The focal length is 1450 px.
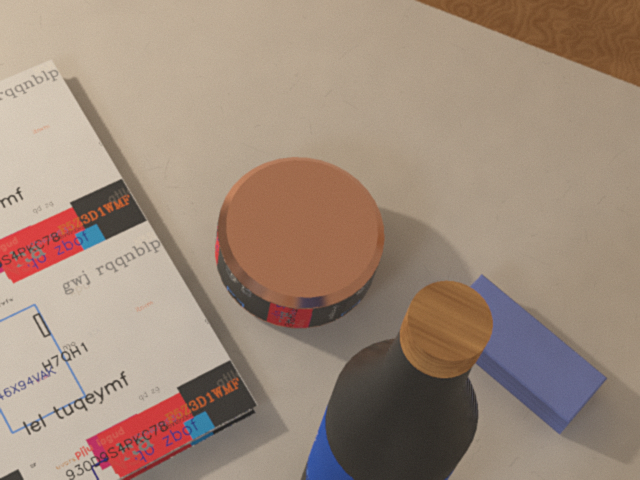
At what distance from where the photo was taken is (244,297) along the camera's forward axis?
28.65 inches

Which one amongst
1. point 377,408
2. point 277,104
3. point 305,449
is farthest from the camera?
point 277,104

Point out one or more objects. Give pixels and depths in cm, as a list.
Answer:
- bottle (407, 395): 53.2 cm

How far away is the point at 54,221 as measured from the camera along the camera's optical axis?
2.429 ft

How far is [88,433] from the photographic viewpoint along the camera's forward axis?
0.69 m

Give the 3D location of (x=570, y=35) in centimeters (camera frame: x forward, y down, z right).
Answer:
(107.5, -15.2, 18.6)

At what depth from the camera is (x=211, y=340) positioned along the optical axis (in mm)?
722

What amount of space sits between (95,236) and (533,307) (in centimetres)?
23.2

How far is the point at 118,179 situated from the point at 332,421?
23.0cm

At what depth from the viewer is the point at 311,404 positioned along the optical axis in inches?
28.59

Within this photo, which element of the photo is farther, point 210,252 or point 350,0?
point 350,0

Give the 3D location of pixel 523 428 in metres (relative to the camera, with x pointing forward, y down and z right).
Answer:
(0.734, 0.096, 0.103)

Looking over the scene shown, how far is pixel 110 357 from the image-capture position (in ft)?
2.34

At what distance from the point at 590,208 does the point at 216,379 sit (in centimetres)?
23.1

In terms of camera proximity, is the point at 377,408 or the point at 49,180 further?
the point at 49,180

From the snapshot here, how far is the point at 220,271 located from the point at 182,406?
7.6 centimetres

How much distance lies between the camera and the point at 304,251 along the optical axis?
0.72 m

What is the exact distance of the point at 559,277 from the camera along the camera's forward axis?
0.77 metres
